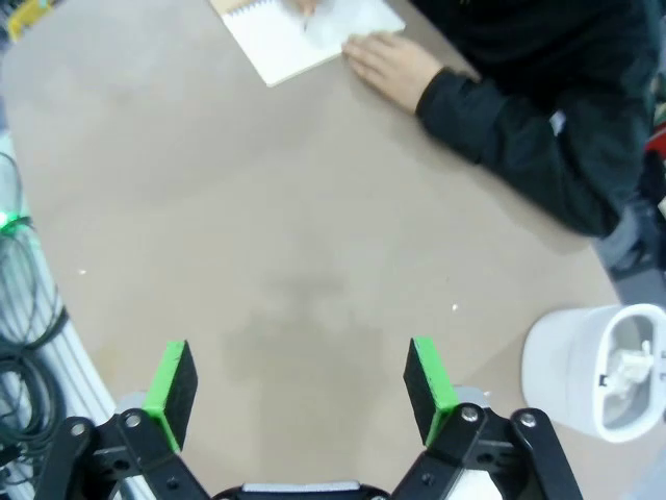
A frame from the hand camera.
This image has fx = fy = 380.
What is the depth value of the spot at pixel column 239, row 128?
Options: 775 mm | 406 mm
406 mm
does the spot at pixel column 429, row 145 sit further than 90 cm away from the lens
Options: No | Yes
No
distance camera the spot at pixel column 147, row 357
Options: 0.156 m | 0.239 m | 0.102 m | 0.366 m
0.366 m
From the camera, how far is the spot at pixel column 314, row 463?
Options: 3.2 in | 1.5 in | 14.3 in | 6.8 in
14.3 in
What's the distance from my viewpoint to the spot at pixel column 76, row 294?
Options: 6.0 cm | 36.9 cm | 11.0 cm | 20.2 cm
36.9 cm
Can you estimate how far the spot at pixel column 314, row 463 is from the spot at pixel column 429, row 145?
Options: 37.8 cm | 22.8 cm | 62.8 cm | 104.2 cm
37.8 cm
